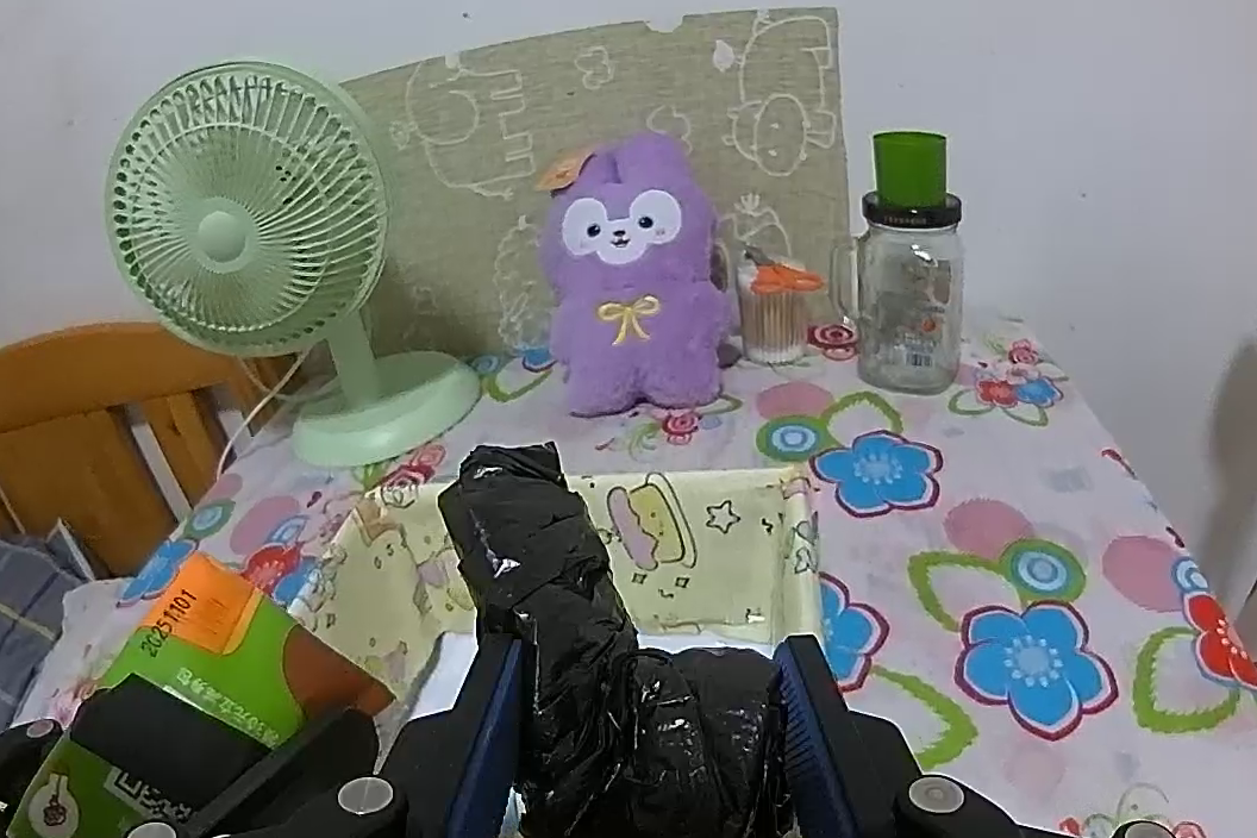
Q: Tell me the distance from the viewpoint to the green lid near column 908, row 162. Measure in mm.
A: 434
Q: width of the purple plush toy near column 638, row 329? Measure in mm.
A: 121
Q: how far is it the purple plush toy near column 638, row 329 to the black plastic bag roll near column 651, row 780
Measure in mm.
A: 443
